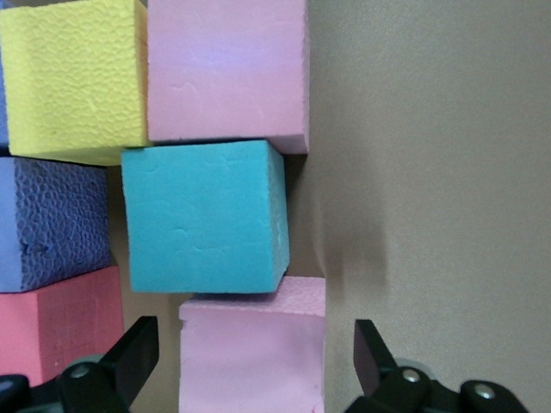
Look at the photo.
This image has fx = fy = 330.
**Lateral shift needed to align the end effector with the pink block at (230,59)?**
Left 0.8 centimeters.

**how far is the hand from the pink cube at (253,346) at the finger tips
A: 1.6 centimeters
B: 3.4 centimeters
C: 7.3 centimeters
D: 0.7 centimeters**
B

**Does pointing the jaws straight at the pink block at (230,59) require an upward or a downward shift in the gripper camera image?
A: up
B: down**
A

